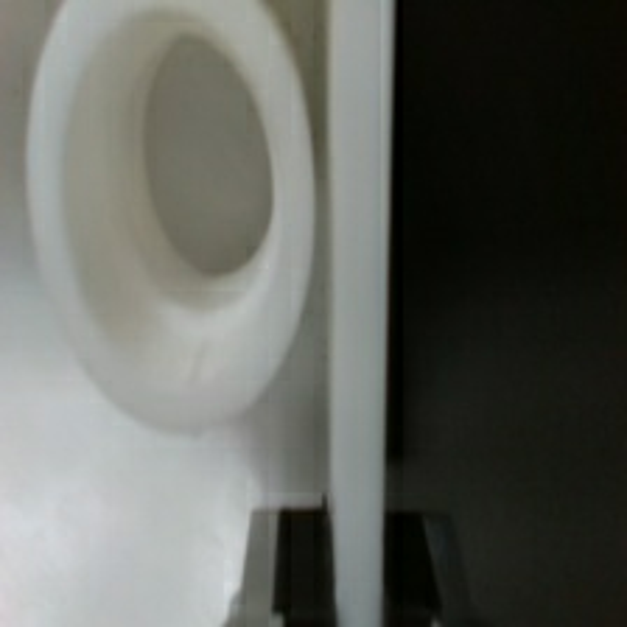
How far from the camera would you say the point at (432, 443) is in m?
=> 0.096 metres.
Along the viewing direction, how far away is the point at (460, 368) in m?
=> 0.093 metres.
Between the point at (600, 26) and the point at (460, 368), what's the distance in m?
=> 0.044 metres.
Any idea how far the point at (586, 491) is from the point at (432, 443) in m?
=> 0.036 metres.
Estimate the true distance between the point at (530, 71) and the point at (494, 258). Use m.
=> 0.021 metres.
